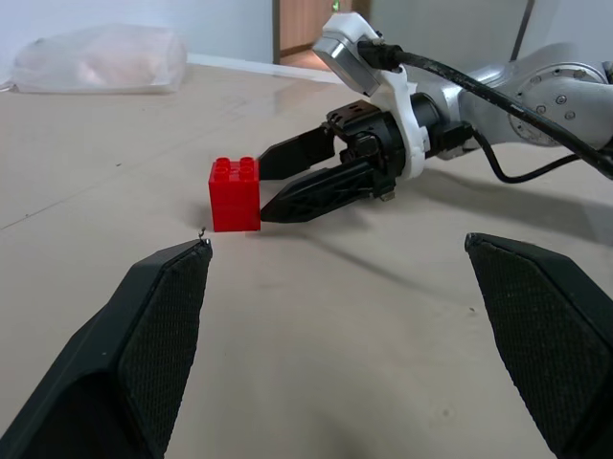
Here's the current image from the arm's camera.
camera range to the red cube at x=236, y=194: 240 mm
farther one between the spot at pixel x=596, y=68 and the spot at pixel x=149, y=434: the spot at pixel x=596, y=68
the spot at pixel x=85, y=204 depth estimate: 290 mm
